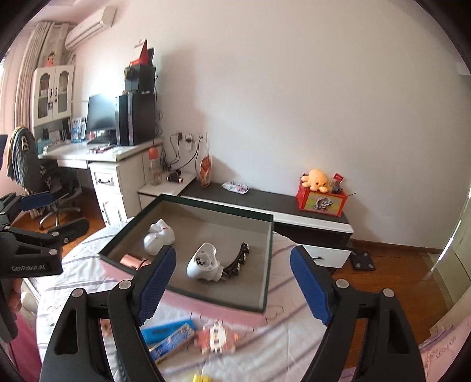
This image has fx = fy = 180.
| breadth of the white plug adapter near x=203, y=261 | 5.1 centimeters |
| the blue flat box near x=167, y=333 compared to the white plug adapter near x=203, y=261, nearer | the blue flat box |
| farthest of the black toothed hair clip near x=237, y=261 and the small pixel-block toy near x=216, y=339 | the black toothed hair clip |
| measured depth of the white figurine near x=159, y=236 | 32.8 centimeters |
